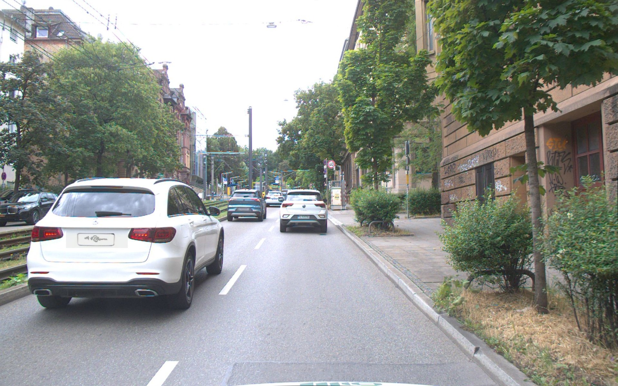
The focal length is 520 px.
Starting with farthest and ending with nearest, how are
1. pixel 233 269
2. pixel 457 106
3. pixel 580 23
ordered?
pixel 233 269, pixel 457 106, pixel 580 23

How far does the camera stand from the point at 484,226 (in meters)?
5.84

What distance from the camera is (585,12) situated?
153 inches

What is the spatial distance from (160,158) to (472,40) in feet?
191

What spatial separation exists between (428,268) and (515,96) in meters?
4.46

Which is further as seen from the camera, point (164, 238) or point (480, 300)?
point (480, 300)

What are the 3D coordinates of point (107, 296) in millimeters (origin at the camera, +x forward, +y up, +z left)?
(5131, -1006, 2036)

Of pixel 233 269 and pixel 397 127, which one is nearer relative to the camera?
pixel 233 269

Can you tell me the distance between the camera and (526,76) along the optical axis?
4.53 meters

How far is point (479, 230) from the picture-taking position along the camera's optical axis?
586 cm

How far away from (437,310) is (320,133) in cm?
3451

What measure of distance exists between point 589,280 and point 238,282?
6.01 meters

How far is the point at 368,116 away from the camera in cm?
1629

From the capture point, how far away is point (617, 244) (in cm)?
359

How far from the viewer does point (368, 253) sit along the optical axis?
12.7 m

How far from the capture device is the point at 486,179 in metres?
14.8

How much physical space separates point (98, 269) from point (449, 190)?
48.7 ft

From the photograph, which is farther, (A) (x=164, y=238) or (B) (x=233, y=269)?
(B) (x=233, y=269)

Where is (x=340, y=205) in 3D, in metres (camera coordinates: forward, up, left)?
(37.73, -1.06, -1.90)

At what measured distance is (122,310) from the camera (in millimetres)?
5347

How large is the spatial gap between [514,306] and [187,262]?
3916 millimetres

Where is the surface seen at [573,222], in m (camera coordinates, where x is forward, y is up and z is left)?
(4.78, -0.28, -2.39)

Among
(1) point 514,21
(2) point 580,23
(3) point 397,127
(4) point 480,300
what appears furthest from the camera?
(3) point 397,127
